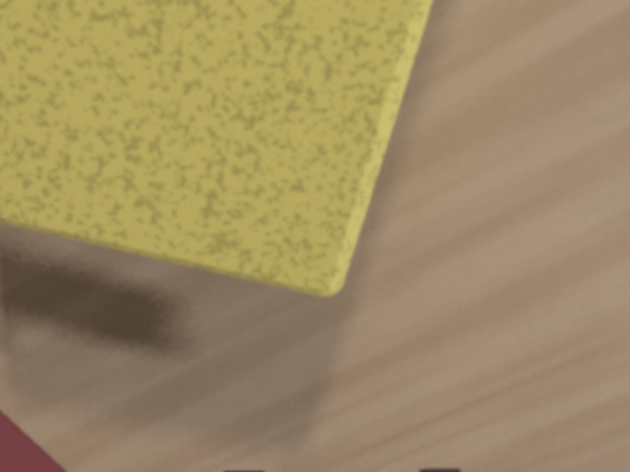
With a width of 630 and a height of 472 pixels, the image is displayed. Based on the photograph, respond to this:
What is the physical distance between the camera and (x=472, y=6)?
4.12 inches

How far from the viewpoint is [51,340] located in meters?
0.134

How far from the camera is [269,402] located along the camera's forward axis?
13.8 cm

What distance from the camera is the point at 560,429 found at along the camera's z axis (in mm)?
139

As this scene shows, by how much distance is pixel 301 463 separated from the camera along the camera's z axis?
0.478 ft

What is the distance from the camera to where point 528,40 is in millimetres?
106

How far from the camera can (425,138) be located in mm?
113

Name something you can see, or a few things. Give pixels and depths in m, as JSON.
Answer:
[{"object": "sponge", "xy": [169, 60], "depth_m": 0.084}]
